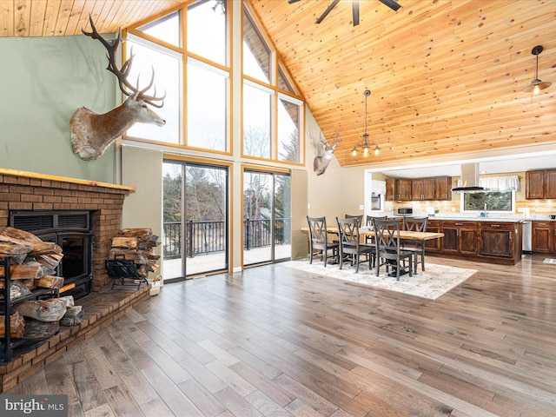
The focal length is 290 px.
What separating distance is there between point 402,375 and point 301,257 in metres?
4.61

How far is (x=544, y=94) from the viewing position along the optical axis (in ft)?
14.6

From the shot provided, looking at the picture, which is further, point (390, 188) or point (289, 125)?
point (390, 188)

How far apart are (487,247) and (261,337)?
5865 millimetres

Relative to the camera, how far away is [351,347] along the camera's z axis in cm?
244

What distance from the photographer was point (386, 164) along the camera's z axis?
712 centimetres

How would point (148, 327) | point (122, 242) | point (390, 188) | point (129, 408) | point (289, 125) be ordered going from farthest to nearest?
point (390, 188)
point (289, 125)
point (122, 242)
point (148, 327)
point (129, 408)

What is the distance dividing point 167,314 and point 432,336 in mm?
2724

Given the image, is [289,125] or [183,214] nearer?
[183,214]

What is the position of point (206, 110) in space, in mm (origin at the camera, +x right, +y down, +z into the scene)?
(-1292, -1762, 5152)

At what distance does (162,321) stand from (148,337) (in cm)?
37

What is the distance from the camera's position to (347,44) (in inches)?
207

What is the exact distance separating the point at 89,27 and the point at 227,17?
280cm

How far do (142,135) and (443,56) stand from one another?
4945 millimetres

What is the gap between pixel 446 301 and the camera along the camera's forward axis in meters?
3.63

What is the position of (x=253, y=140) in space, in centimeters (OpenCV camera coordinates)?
(-51, -141, 589)

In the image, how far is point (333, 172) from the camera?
7.64 m

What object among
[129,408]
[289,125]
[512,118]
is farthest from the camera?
[289,125]

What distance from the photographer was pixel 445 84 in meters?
4.99

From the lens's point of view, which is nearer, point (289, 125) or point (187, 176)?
point (187, 176)

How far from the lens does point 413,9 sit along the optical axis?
4289 mm

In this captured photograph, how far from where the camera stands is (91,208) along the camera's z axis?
3262mm

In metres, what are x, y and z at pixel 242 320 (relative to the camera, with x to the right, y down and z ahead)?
(-0.37, 1.19, 3.04)
